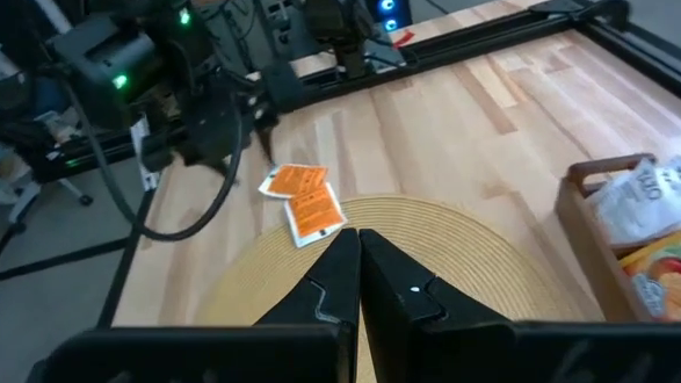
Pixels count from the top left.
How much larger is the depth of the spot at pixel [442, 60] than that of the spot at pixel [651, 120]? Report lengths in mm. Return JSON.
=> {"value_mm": 185}
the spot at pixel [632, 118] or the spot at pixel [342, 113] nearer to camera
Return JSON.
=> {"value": "spot at pixel [632, 118]"}
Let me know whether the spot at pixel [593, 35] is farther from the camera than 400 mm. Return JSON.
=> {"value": true}
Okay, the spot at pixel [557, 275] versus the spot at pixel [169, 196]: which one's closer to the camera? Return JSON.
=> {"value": "spot at pixel [557, 275]"}
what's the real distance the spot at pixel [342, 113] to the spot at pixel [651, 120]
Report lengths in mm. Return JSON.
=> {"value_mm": 405}
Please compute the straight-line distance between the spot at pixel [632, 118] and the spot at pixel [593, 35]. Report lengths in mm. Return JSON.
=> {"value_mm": 203}
